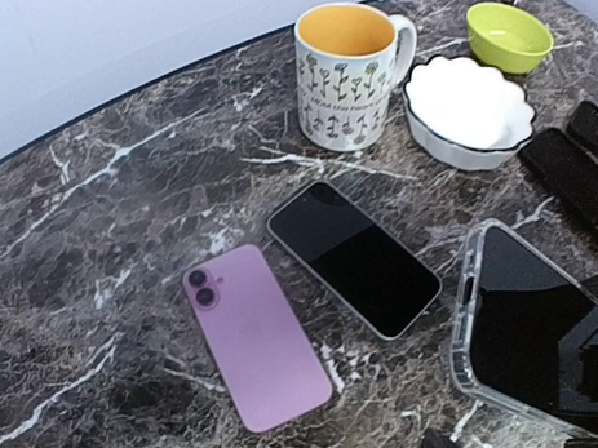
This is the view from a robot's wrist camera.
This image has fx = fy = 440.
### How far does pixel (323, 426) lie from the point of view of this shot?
29.6 centimetres.

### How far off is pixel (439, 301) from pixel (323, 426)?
13.5 centimetres.

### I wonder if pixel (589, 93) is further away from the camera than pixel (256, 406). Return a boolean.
True

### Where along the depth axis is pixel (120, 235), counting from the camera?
38.5 centimetres.

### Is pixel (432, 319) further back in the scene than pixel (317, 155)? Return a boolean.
False

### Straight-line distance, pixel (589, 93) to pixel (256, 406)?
54.2 centimetres.

